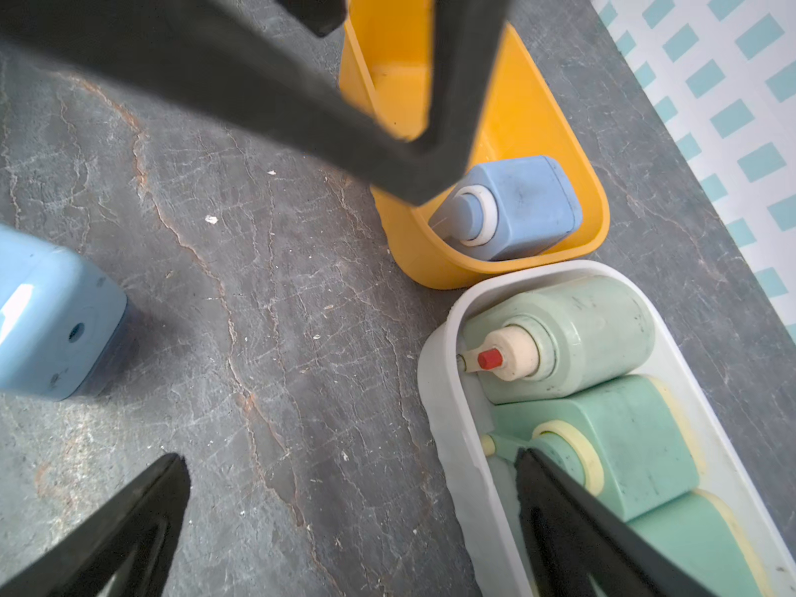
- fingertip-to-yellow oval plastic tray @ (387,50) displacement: right 34 mm, then up 135 mm, then forward 316 mm
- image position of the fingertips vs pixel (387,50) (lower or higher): lower
